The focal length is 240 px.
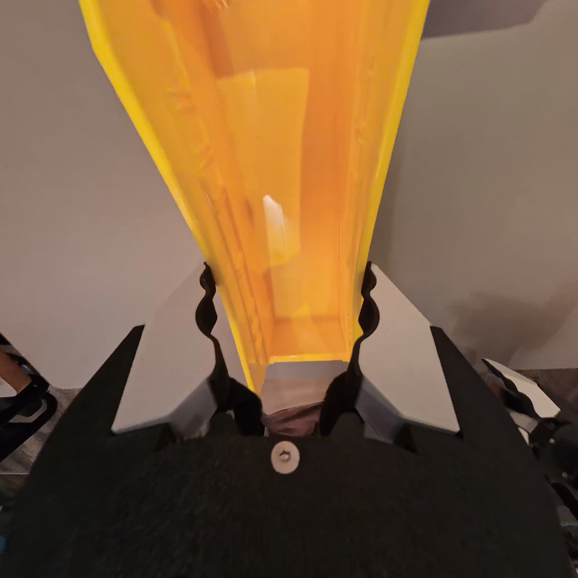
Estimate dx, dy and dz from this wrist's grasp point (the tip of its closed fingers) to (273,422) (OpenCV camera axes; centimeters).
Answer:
(-4.0, 35.3, 46.3)

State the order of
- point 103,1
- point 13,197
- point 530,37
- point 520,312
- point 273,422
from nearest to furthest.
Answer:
point 103,1 < point 530,37 < point 13,197 < point 520,312 < point 273,422

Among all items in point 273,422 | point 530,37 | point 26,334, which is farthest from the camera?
point 273,422

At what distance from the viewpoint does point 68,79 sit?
9.74 inches

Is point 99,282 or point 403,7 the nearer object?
point 403,7

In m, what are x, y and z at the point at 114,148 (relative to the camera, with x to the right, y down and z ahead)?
(-0.202, -0.162, 0.280)

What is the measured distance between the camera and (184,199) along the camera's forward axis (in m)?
0.11

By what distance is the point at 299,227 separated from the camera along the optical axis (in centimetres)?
23.9

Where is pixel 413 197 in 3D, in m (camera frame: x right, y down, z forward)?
(0.155, -0.113, 0.302)

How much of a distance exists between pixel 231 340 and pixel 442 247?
0.36 metres

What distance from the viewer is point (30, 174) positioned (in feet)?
0.97

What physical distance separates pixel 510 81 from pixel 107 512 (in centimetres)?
40.4

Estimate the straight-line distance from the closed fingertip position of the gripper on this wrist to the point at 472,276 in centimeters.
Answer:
33.9

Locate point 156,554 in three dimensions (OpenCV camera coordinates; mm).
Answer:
(-21, 42, 38)

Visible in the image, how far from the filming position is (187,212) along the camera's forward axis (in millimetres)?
113

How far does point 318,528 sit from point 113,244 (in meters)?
0.41

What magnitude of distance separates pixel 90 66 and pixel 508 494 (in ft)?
1.33

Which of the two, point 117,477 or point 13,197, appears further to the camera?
point 13,197

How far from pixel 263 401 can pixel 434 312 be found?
425 millimetres

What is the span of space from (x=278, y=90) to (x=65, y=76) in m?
0.25

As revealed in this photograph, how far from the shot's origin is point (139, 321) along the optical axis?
41.9 centimetres

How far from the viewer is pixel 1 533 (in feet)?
8.76

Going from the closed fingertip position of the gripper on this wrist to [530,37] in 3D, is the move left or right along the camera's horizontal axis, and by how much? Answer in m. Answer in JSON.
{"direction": "right", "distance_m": 0.223}

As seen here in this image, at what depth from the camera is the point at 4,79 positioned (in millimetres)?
249

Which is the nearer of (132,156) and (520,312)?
(132,156)

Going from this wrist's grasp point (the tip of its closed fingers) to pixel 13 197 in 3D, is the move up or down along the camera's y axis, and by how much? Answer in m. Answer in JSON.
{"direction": "up", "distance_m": 0.103}

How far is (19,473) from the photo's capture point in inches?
89.62
